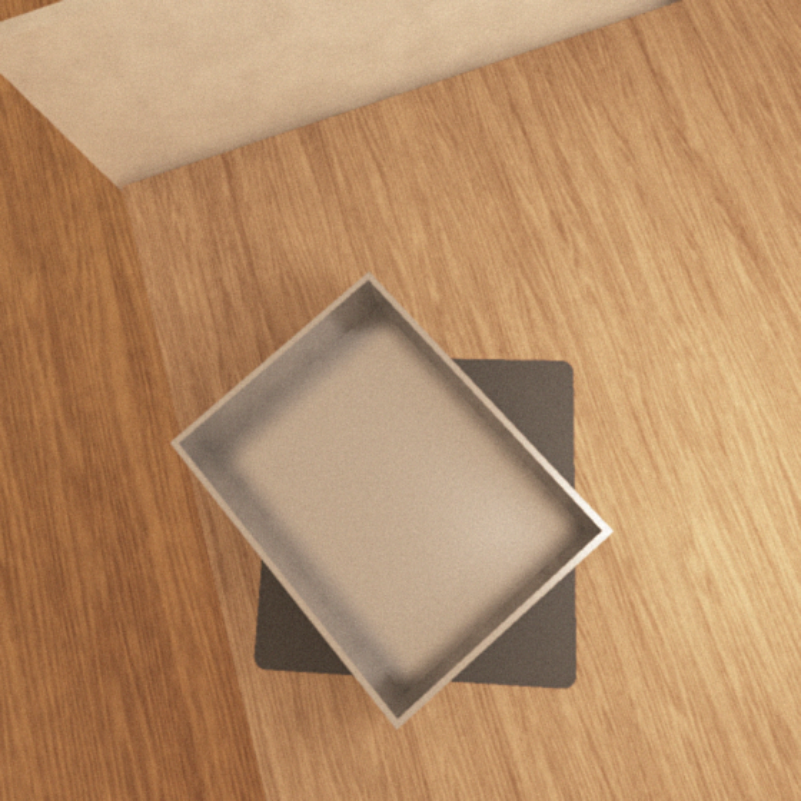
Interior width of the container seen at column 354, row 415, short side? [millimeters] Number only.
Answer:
275
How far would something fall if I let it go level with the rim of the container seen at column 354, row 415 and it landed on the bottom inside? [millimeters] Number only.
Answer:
91
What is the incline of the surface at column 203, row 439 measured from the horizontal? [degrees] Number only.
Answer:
90
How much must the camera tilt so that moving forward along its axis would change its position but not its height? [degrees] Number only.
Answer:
78
